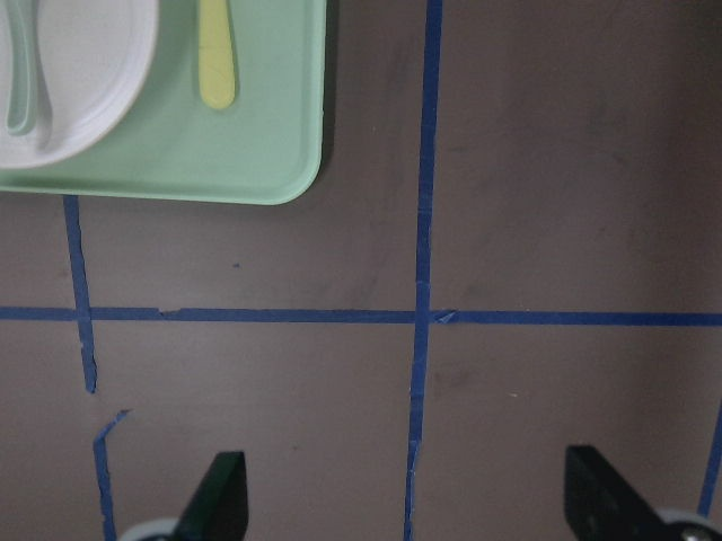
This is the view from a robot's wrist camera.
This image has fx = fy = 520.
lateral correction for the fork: Left: 10.9 cm.
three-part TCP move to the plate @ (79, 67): Left: 19.4 cm, up: 17.0 cm and forward: 18.8 cm.
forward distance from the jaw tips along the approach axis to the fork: 19.2 cm.
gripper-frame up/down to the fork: Up: 17.6 cm.
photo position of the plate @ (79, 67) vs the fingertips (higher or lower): Higher.
